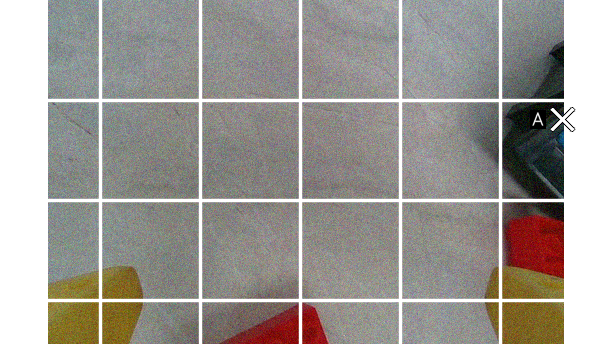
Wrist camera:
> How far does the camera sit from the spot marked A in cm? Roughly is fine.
The picture puts the spot marked A at a depth of 19 cm.
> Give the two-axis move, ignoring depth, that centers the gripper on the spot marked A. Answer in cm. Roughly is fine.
To point right at the spot marked A, I need to shift 14 cm right and 1 cm up.
